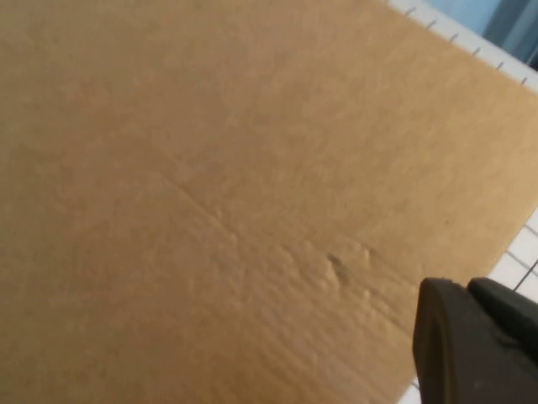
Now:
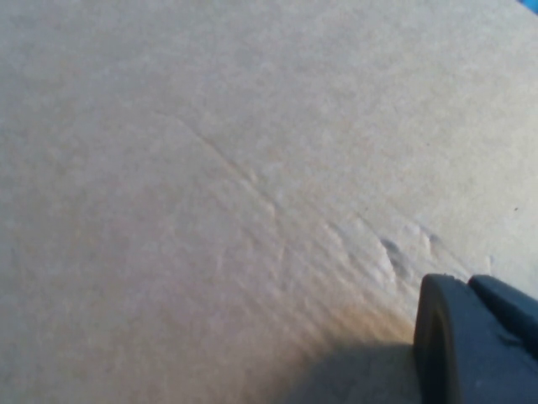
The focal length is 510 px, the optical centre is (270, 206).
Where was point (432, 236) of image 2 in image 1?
[371, 250]
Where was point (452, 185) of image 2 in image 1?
[390, 207]
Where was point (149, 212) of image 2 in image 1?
[134, 248]
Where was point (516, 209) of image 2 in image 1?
[447, 222]
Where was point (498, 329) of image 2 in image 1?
on the gripper
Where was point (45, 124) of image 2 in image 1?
[52, 187]
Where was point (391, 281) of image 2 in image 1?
[335, 289]
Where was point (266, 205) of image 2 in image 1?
[230, 236]
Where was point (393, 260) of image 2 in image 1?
[337, 272]
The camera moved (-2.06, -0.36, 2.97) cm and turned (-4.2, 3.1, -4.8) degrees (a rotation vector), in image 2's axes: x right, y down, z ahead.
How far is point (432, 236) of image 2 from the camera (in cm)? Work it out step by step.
Match in image 1: (371, 250)
Lens distortion: small
Corrected for the turn = (371, 250) rotated by (4.2, -3.1, 4.8) degrees = (340, 219)
Disparity in x = 340 - 432 = -92 px
Pixels from centre = 340 - 270 = 70 px
Depth = (focal length × move right - pixels from centre × move ahead) / disparity = (510 × (-2.06) - 70 × 2.97) / (-92) = (-1050.6 - 207.9) / (-92) = -1258.5 / (-92) = 13.7 cm
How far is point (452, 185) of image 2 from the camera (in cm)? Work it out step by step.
Match in image 1: (390, 207)
Lens distortion: small
Corrected for the turn = (390, 207) rotated by (4.2, -3.1, 4.8) degrees = (362, 179)
Disparity in x = 362 - 452 = -90 px
Pixels from centre = 362 - 270 = 92 px
Depth = (focal length × move right - pixels from centre × move ahead) / disparity = (510 × (-2.06) - 92 × 2.97) / (-90) = (-1050.6 - 273.24) / (-90) = -1323.84 / (-90) = 14.7 cm
